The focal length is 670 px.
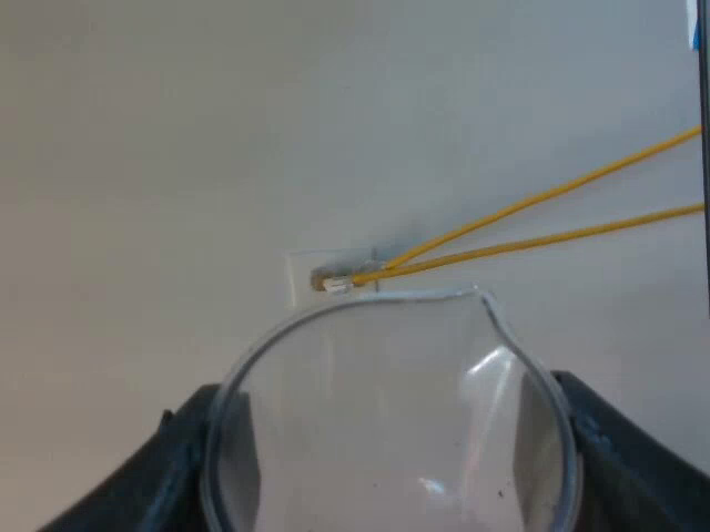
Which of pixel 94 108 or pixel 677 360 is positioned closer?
pixel 94 108

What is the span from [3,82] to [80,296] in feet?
0.950

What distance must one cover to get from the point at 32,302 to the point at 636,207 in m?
0.841

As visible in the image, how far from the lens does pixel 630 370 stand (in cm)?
101.6

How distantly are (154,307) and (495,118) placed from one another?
1.808 feet

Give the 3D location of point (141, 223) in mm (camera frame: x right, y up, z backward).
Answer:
(-299, 80, -908)

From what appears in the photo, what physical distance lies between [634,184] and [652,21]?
0.236 m

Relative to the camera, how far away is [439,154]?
38.33 inches

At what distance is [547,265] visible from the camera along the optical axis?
0.988 metres

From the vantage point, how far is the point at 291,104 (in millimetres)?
936

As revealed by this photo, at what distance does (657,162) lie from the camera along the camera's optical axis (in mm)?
961

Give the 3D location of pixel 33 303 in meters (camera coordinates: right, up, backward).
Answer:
(-0.436, -0.027, -0.896)

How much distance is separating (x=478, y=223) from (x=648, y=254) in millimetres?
259

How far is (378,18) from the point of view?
948 mm

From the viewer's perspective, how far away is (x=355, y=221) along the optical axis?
960 mm

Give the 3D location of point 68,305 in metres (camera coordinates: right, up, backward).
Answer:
(-0.394, -0.030, -0.902)

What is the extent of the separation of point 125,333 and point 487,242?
20.49 inches

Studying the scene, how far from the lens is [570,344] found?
39.50 inches

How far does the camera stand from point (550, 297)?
994mm
